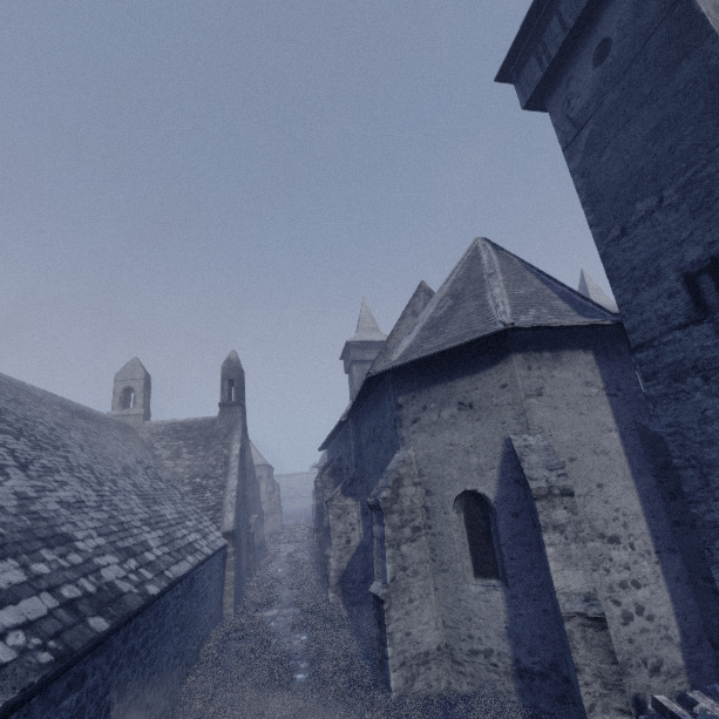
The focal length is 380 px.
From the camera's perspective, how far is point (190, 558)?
9902 mm

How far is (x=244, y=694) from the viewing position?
26.3ft

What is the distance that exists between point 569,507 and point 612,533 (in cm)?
181

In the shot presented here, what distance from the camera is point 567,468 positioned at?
766 centimetres

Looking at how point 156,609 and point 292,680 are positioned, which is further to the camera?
point 292,680

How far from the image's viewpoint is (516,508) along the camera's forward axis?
304 inches

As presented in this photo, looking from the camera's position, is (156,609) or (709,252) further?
(156,609)

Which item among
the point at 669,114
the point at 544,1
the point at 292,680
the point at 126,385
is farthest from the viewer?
the point at 126,385

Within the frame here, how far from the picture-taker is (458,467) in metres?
8.71

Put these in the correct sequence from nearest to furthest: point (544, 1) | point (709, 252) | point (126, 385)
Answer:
point (709, 252) → point (544, 1) → point (126, 385)

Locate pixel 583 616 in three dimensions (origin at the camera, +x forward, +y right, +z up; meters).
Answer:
(5.80, 3.47, -3.99)

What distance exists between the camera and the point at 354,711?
718cm

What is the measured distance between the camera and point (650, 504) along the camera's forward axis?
25.2 feet

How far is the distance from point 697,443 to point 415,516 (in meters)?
5.62

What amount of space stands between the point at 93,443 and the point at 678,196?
1711 cm

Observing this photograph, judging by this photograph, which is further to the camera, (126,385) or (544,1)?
(126,385)

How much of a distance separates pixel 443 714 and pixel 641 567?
4.80 metres

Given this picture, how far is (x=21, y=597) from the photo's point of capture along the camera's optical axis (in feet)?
15.2

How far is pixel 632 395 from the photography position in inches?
333

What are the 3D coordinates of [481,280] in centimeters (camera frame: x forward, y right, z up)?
(1043, 337, 216)

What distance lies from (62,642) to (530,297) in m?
10.6

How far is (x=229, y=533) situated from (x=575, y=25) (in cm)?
1821

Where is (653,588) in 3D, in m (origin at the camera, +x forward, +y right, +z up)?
(7.13, 5.60, -4.36)
